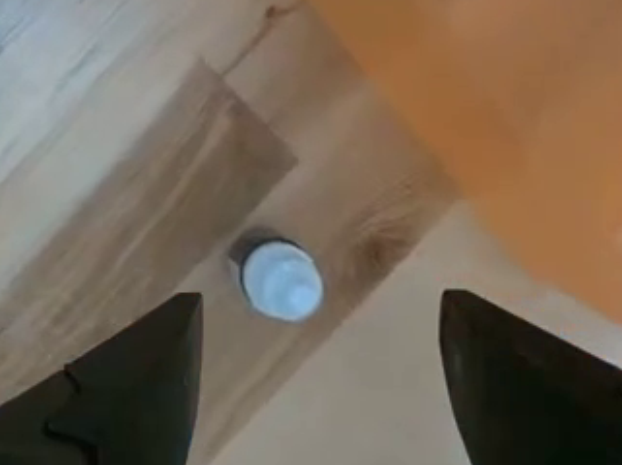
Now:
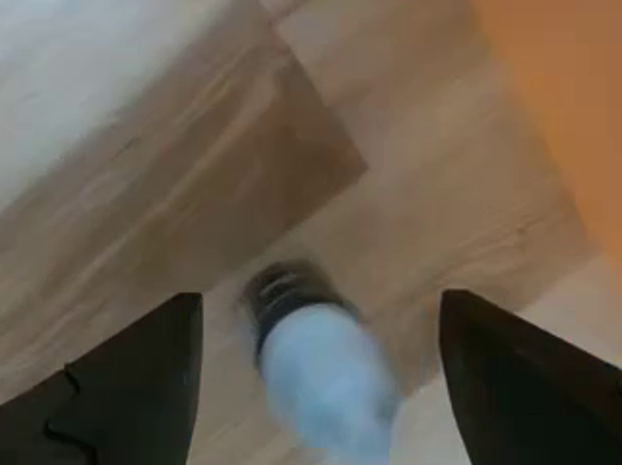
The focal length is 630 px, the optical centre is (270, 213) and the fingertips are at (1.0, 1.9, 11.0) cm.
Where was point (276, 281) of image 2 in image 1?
[251, 243]
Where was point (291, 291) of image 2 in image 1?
[261, 247]
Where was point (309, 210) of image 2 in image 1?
[264, 192]
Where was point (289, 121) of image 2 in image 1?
[242, 137]
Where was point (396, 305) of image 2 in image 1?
[332, 246]
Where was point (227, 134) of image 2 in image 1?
[202, 153]
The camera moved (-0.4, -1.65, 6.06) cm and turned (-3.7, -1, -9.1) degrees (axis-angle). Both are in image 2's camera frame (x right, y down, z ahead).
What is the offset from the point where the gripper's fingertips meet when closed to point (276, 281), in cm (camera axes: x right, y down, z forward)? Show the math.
Same point in image 1: (251, 243)
Lens distortion: small
Without the rotation = (251, 243) rotated by (3.7, 1, 9.1) degrees = (261, 200)
Shift in y = 200 - 281 = -81 px
Pixels from centre = 200 - 213 = -13 px
Depth = (focal length · move down - pixels from centre · move ahead) / shift = (630 · (-1.65) - (-13) · 6.06) / (-81) = (-1039.5 - (-78.78)) / (-81) = -960.72 / (-81) = 11.9 cm
Right of the camera = (x - centre x) · depth / focal length = (276 - 270) · 11.9 / 630 = 0.1 cm
Down from the camera = (y - centre y) · depth / focal length = (281 - 213) · 11.9 / 630 = 1.3 cm
Offset = (right, down, depth) - fingertips = (0.1, 1.3, 11.9) - (1.0, 1.9, 11.0) = (-0.9, -0.6, 0.9) cm
Would closing now pinch that exact spot? maybe
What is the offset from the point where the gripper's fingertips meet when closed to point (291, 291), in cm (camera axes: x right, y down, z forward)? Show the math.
Same point in image 1: (261, 247)
Lens distortion: small
Without the rotation = (261, 247) rotated by (3.7, 1, 9.1) degrees = (270, 205)
Shift in y = 205 - 291 = -86 px
Pixels from centre = 205 - 213 = -8 px
Depth = (focal length · move down - pixels from centre · move ahead) / shift = (630 · (-1.65) - (-8) · 6.06) / (-86) = (-1039.5 - (-48.48)) / (-86) = -991.02 / (-86) = 11.5 cm
Right of the camera = (x - centre x) · depth / focal length = (291 - 270) · 11.5 / 630 = 0.4 cm
Down from the camera = (y - centre y) · depth / focal length = (291 - 213) · 11.5 / 630 = 1.4 cm
Offset = (right, down, depth) - fingertips = (0.4, 1.4, 11.5) - (1.0, 1.9, 11.0) = (-0.6, -0.5, 0.5) cm
Would closing now pinch that exact spot? maybe
